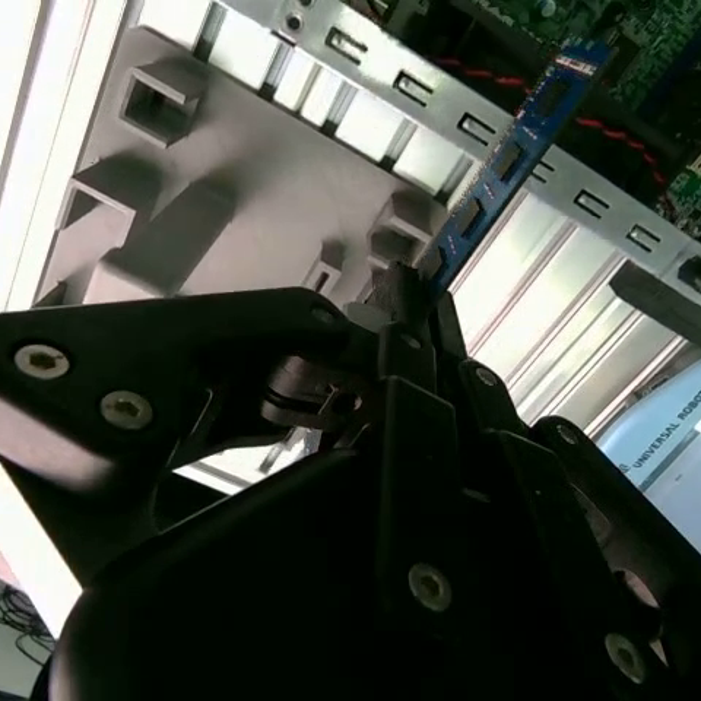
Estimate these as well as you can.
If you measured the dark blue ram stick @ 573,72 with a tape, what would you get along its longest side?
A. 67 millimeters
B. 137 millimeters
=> A
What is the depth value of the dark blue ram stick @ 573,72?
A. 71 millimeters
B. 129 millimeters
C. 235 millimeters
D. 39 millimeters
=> B
